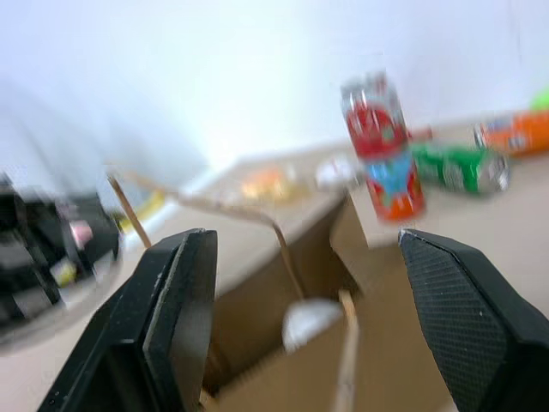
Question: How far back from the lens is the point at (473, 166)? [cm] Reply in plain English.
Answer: Its depth is about 37.2 centimeters.

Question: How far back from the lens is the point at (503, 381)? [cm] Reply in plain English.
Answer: Its depth is about 6.1 centimeters.

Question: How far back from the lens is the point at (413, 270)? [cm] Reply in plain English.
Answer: Its depth is about 9.6 centimeters.

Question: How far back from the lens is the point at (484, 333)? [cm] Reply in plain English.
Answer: Its depth is about 6.3 centimeters.

